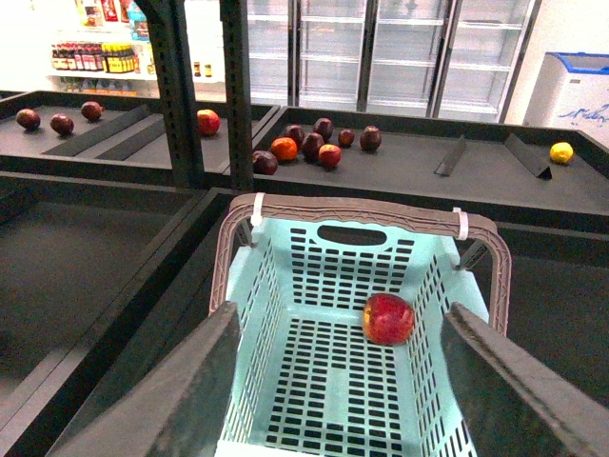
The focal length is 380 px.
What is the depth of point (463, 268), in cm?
45.5
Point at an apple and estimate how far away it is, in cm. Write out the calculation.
Location: (388, 317)
Edge pixels: (363, 314), (413, 326)
Size in pixels = √((413 - 363)² + (326 - 314)²) = 51 px
Real size ≈ 7.7 cm
Distance from the camera = focal length · real size / size in pixels = 380 · 7.7 / 51 = 57.4 cm
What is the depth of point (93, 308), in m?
0.572
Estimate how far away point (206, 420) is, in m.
0.080
